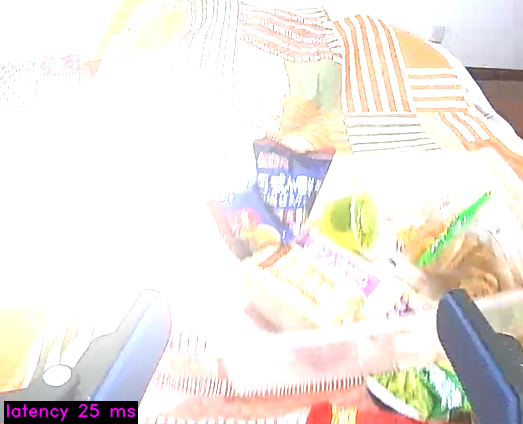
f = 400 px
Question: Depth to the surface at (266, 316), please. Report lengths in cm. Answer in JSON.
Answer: {"estimate_cm": 27.3}

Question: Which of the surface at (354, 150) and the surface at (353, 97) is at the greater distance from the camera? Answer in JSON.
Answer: {"estimate": "surface at (353, 97)"}

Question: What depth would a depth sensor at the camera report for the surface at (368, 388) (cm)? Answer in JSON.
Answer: {"estimate_cm": 23.7}

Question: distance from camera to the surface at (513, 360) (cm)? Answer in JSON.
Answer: {"estimate_cm": 7.4}

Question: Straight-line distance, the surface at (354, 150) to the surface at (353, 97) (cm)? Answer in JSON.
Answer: {"estimate_cm": 13.8}

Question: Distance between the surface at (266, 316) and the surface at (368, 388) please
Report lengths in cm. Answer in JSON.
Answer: {"estimate_cm": 8.6}

